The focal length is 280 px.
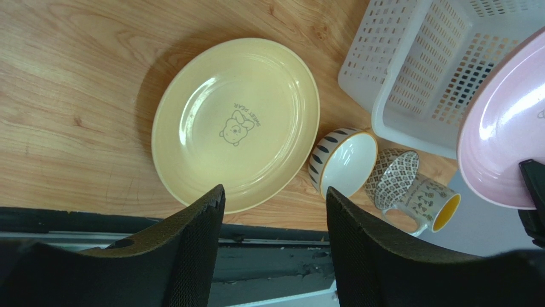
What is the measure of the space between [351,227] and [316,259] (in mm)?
499

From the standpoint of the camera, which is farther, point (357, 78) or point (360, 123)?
point (360, 123)

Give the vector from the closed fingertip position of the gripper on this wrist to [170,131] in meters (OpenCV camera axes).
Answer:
(-0.102, -0.042, 0.117)

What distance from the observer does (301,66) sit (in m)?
0.301

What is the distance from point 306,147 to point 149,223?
0.690 ft

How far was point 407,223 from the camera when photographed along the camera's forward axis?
0.755m

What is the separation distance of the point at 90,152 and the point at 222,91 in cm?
13.4

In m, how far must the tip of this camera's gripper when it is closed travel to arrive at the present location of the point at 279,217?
0.298

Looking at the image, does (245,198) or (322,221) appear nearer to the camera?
(245,198)

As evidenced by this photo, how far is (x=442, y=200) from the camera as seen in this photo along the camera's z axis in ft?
1.615

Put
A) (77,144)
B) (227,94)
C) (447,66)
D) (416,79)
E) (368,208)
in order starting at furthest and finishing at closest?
1. (368,208)
2. (447,66)
3. (416,79)
4. (227,94)
5. (77,144)

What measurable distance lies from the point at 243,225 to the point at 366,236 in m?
0.348

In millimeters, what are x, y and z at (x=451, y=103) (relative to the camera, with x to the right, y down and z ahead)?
(299, -89, 468)

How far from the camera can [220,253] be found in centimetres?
39.6

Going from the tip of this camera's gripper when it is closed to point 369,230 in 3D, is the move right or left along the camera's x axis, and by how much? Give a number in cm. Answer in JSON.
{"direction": "right", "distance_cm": 3.0}

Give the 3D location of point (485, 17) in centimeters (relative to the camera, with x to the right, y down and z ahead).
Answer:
(31.9, -21.2, 41.7)

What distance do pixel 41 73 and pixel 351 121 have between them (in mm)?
371

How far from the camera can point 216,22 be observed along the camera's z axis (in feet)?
0.847

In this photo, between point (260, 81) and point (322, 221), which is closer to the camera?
point (260, 81)

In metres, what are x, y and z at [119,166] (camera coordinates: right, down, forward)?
(-0.151, 0.010, 0.266)

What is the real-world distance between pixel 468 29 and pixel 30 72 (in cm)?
57.5

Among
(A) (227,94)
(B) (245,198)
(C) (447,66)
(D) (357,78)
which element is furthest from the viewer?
(C) (447,66)

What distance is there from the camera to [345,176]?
42.5cm

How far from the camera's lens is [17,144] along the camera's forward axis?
0.215 m

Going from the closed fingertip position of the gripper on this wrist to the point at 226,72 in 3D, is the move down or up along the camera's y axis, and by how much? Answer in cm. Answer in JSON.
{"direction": "up", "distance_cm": 10.3}

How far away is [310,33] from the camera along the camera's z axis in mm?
320

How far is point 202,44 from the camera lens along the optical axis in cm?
26.0
